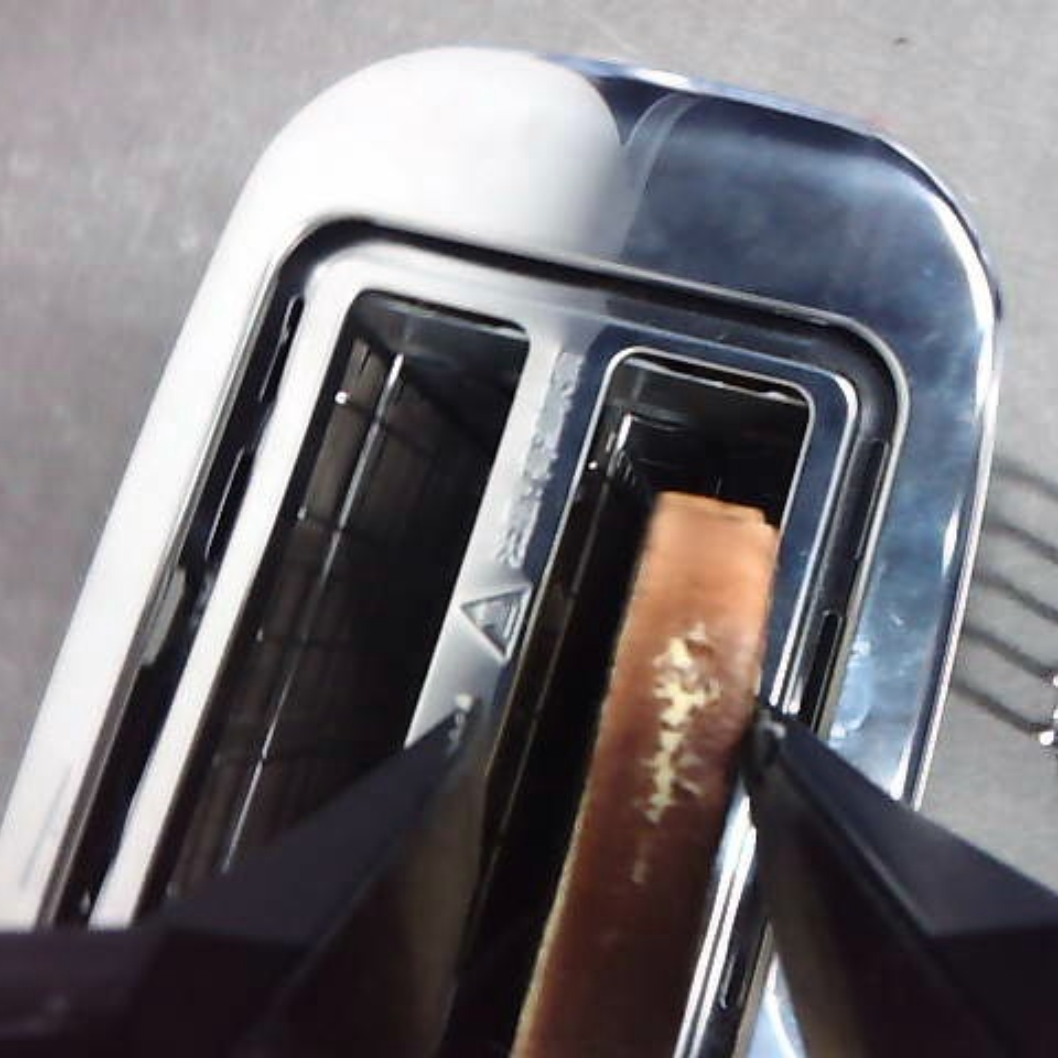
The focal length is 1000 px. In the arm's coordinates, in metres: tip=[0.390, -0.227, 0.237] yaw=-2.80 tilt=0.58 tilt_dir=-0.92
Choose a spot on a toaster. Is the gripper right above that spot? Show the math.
Toaster: pixel (536, 155)
Where the gripper would land: (615, 732)
Gap right in the picture: about -0.023 m
Gap up in the picture: about 0.109 m
Picture right, in the arm's axes = (cos(yaw), sin(yaw)) = (cos(-2.80), sin(-2.80)) = (-0.942, -0.335)
Picture up, in the arm's axes = (-sin(yaw), cos(yaw)) = (0.335, -0.942)
Move = gap right * picture right + gap up * picture up = -0.023 * (-0.942, -0.335) + 0.109 * (0.335, -0.942) = (0.058, -0.095) m
Target = tip + move = (0.390, -0.227) + (0.058, -0.095) = (0.448, -0.322) m
Distance to move = sqrt(0.058^2 + (-0.095)^2) = 0.111 m
Lined up (within 0.02 m)? 0.111 >= 0.02, so no
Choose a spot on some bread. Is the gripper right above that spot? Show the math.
Bread: pixel (666, 730)
Where the gripper would land: (615, 732)
Gap right in the picture: about 0.008 m
Gap up in the picture: about 0.000 m
Picture right, in the arm's axes = (cos(yaw), sin(yaw)) = (cos(-2.80), sin(-2.80)) = (-0.942, -0.335)
Picture up, in the arm's axes = (-sin(yaw), cos(yaw)) = (0.335, -0.942)
Move = gap right * picture right + gap up * picture up = 0.008 * (-0.942, -0.335) + 0.000 * (0.335, -0.942) = (-0.008, -0.003) m
Target = tip + move = (0.390, -0.227) + (-0.008, -0.003) = (0.382, -0.230) m
Distance to move = sqrt((-0.008)^2 + (-0.003)^2) = 0.009 m
Lined up (within 0.02 m)? 0.009 < 0.02, so yes
